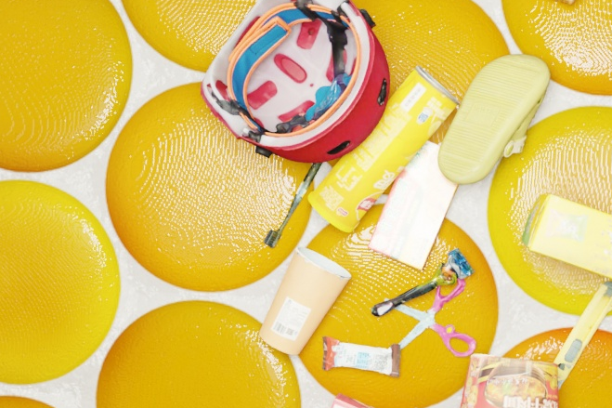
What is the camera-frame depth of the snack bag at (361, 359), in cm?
110.1
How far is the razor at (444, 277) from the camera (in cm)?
108.1
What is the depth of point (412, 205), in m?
1.075
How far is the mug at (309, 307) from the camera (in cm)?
108.1
